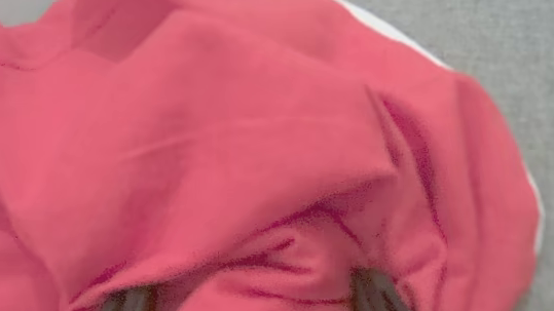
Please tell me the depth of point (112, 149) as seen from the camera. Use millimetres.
98
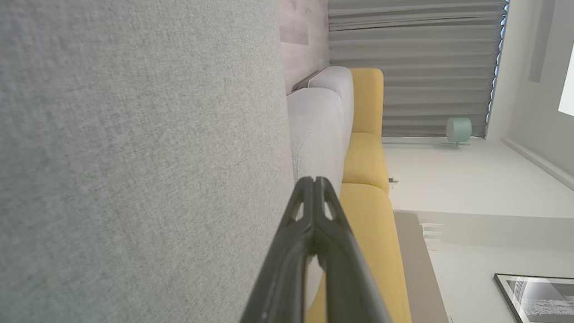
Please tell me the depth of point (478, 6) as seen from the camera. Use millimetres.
2820
